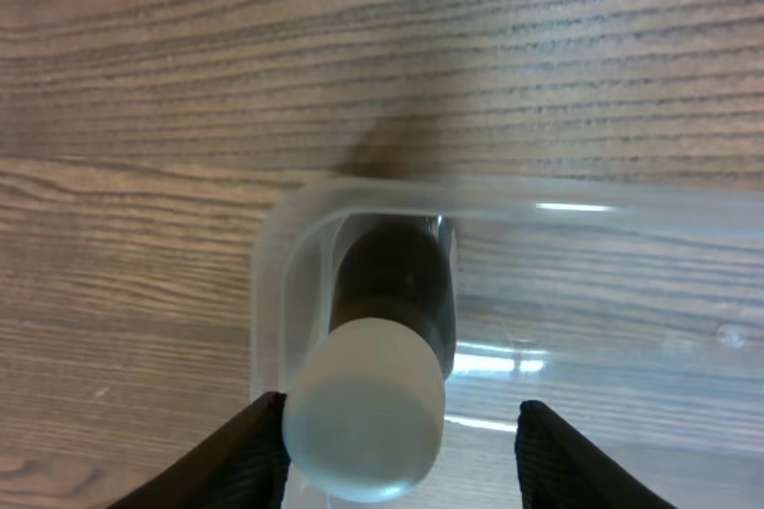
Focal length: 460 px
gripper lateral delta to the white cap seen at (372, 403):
Left: 0.004 meters.
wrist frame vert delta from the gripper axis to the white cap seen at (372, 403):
Up: 0.016 meters.
